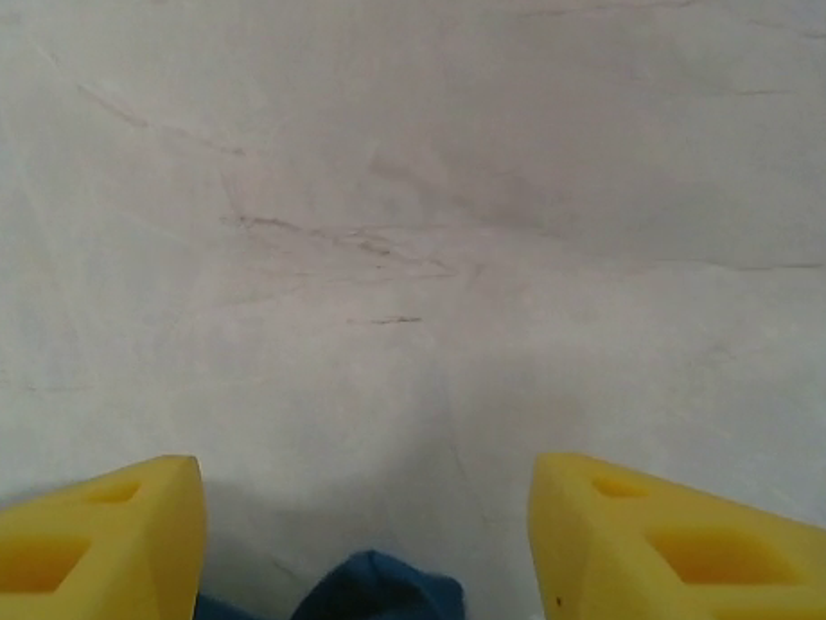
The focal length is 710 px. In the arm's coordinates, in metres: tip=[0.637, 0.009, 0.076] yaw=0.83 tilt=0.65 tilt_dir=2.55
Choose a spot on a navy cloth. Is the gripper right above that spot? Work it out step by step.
Navy cloth: at (374, 608)
Going straight down, the gripper lands at: (390, 444)
Offset right in the image ≈ -0.003 m
Offset up in the image ≈ -0.029 m
Image right, in the arm's axes = (cos(yaw), sin(yaw)) = (cos(0.83), sin(0.83)) = (0.675, 0.738)
Image up, in the arm's axes = (-sin(yaw), cos(yaw)) = (-0.738, 0.675)
Move = offset right × image right + offset up × image up = -0.003 × (0.675, 0.738) + (-0.029) × (-0.738, 0.675) = (0.019, -0.022) m
New position = tip + move = (0.637, 0.009) + (0.019, -0.022) = (0.656, -0.013) m
Distance to move = √(0.019² + (-0.022)²) = 0.029 m
Lined up (within 0.02 m)? 0.029 ≥ 0.02, so no
